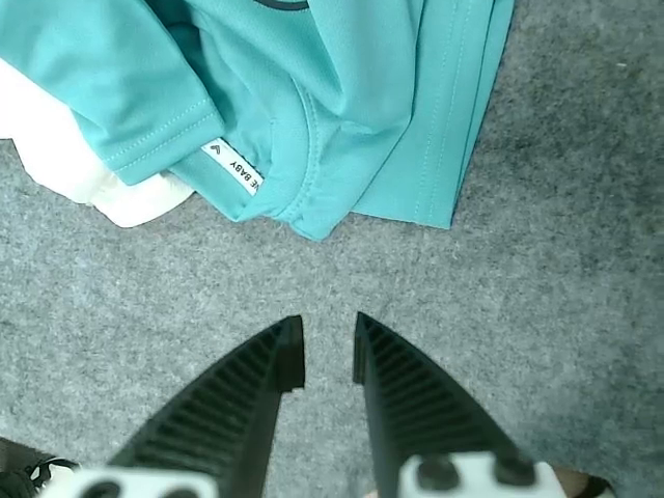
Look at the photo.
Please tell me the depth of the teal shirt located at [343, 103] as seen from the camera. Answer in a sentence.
Seen from the camera, the teal shirt located at [343, 103] lies at a depth of 20.0 centimeters.
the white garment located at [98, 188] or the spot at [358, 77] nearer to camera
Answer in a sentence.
Of the white garment located at [98, 188] and the spot at [358, 77], nearest the camera position is the spot at [358, 77].
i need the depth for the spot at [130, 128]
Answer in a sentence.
The distance between the lens and the spot at [130, 128] is 20.9 centimeters.
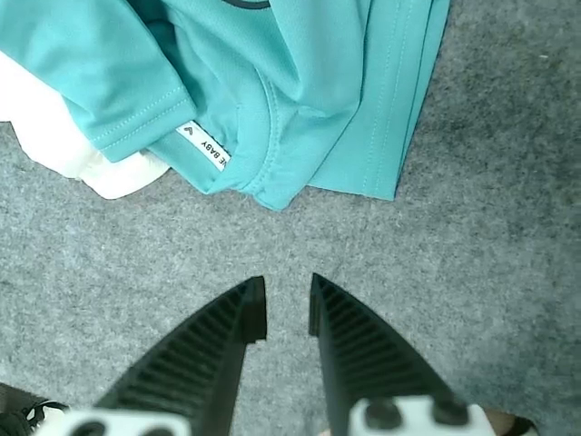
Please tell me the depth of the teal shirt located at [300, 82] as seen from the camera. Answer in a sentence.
Seen from the camera, the teal shirt located at [300, 82] lies at a depth of 19.9 centimeters.
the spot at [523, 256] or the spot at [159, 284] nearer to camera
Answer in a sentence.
Of the spot at [523, 256] and the spot at [159, 284], nearest the camera position is the spot at [523, 256].
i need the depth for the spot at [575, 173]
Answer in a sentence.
The distance between the lens and the spot at [575, 173] is 21.5 centimeters.
